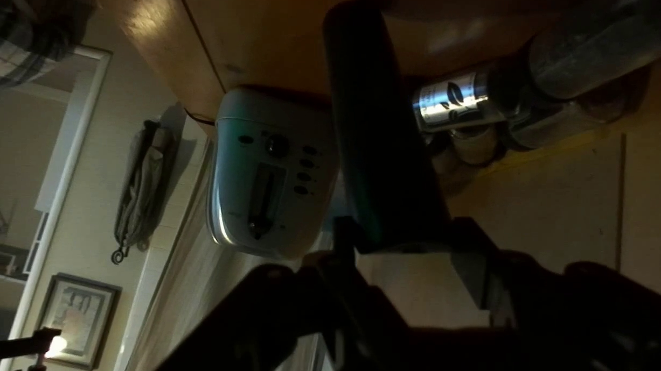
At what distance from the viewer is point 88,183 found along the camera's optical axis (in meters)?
2.137

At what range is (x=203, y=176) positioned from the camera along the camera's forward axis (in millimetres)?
2042

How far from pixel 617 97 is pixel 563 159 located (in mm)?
74

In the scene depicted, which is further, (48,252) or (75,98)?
(75,98)

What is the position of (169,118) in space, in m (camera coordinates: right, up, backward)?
(-0.879, 0.368, -2.180)

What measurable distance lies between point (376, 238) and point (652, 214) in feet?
0.659

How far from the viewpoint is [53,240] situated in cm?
207.1

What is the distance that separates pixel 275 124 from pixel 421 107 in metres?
0.178

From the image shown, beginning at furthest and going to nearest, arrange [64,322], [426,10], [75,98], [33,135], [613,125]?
1. [33,135]
2. [75,98]
3. [64,322]
4. [613,125]
5. [426,10]

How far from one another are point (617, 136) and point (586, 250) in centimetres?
8.3

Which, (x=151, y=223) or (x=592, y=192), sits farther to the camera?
(x=151, y=223)

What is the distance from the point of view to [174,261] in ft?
6.097

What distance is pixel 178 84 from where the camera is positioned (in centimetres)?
50.2

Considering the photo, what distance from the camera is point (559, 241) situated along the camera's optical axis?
1.007 ft

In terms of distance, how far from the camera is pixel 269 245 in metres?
0.436

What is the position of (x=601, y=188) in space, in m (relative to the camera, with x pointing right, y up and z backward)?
(0.194, -0.002, -0.281)

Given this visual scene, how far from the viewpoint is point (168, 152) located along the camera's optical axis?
2096 mm

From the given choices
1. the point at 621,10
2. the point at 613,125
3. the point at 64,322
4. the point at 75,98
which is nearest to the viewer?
the point at 621,10

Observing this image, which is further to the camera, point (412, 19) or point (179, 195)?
point (179, 195)

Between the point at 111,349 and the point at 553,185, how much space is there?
2180 millimetres

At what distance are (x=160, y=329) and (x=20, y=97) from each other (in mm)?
1997

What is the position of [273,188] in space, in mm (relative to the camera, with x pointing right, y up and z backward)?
(-63, -3, -437)

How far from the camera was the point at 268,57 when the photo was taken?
0.370 m
